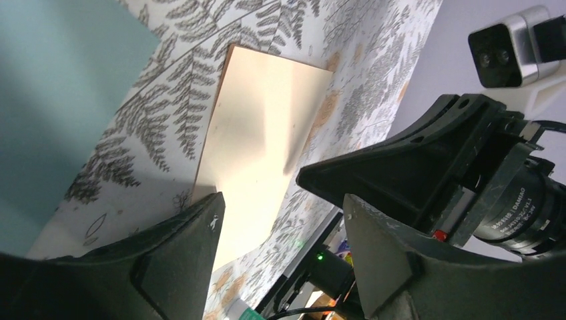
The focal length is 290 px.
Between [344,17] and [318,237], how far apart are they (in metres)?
0.351

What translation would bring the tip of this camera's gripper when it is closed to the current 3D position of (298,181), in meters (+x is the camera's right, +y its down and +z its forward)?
(0.011, -0.006, 0.047)

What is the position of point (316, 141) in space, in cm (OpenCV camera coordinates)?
(2.7, -1.9, 24.2)

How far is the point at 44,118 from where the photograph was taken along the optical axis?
0.068m

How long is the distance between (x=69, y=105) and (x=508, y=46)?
21.9 cm

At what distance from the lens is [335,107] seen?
242mm

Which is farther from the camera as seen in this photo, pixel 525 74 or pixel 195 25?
pixel 525 74

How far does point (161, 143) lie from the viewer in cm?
10.3

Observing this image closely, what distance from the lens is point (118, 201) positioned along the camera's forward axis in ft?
0.325

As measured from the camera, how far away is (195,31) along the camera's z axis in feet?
0.304

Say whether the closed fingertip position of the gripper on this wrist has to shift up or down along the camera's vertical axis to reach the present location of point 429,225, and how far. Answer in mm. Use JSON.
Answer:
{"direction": "down", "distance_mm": 19}

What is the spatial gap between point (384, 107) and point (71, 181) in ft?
1.349

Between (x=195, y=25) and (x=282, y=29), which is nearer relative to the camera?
(x=195, y=25)

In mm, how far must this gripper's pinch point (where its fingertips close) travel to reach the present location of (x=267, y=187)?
54

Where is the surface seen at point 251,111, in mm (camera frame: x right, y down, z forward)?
(-16, -26, 142)

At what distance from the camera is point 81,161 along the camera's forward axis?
0.081m

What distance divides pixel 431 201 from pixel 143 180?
15.8 centimetres

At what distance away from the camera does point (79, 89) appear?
0.072 meters

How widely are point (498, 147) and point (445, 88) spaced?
0.404 meters

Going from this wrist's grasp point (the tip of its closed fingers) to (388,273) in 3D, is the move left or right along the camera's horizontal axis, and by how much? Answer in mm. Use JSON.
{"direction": "right", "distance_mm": 33}

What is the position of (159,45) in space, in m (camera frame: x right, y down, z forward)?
(-0.037, -0.035, 0.085)

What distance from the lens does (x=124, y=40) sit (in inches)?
2.96

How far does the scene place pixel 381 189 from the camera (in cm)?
18.4

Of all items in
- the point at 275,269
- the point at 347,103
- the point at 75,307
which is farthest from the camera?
the point at 275,269

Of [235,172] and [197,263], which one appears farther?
[235,172]

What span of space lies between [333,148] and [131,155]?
0.227m

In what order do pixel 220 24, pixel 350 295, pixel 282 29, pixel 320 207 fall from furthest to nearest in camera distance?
pixel 350 295 → pixel 320 207 → pixel 282 29 → pixel 220 24
